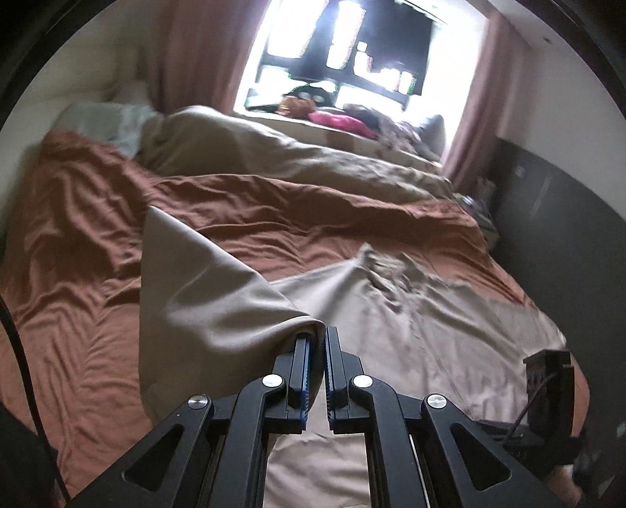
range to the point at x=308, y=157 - 854 mm
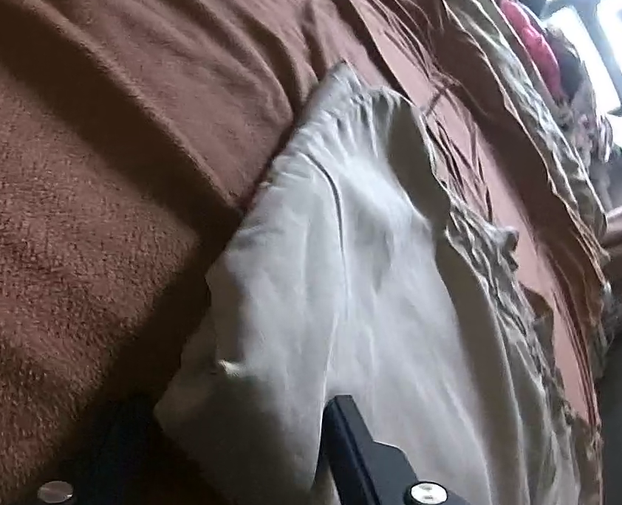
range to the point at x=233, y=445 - 96 mm
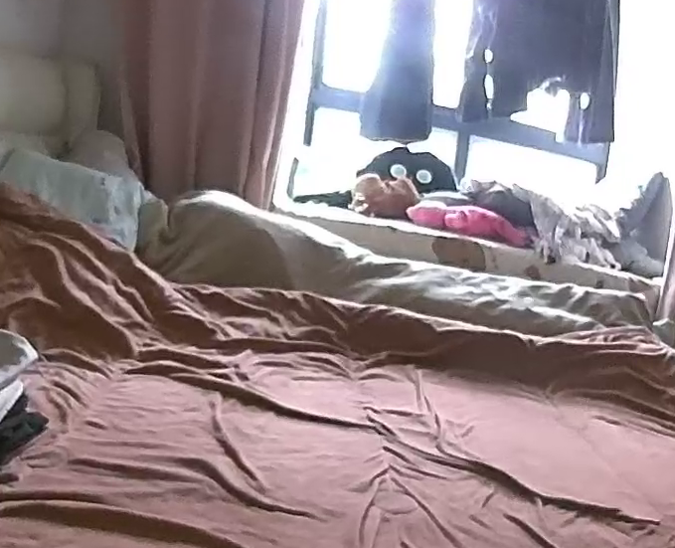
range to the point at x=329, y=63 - 2480 mm
